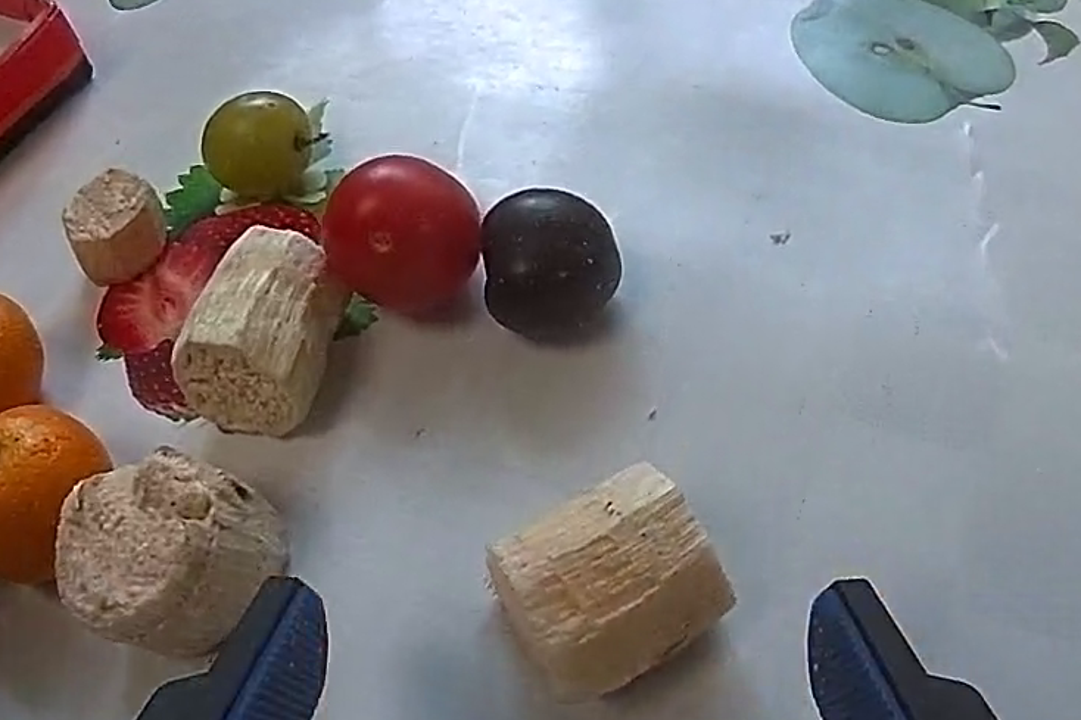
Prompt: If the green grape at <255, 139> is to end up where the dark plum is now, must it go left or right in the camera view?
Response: right

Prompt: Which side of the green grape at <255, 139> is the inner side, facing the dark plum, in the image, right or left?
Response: right

